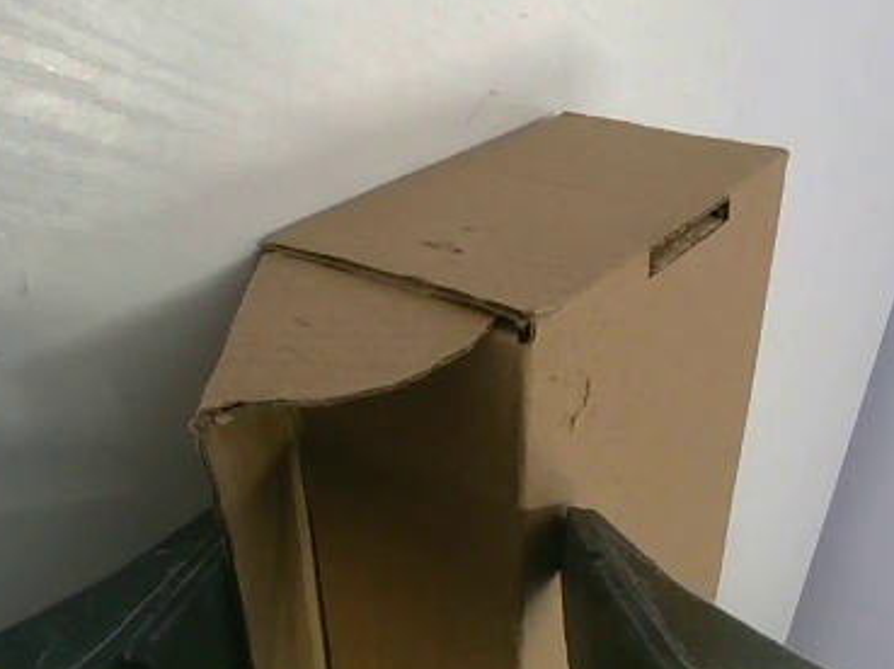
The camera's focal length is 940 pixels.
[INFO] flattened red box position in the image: Flattened red box not found.
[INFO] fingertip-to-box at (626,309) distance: 0.046 metres.
